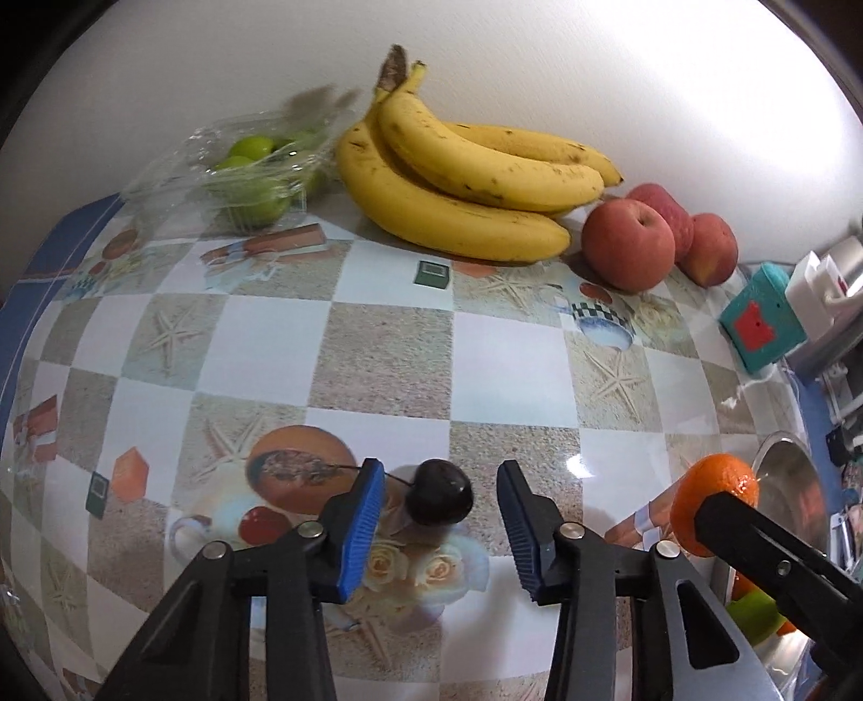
Query: In this photo, which way should my eyes move to go from the round orange mandarin near x=710, y=477 to the small dark glossy cherry near x=438, y=495, right or left?
Result: left
Query: If the arm is centered on the round orange mandarin near x=710, y=477 and needs to be centered on the small dark glossy cherry near x=438, y=495, does it move left or right in the camera view?
Result: left
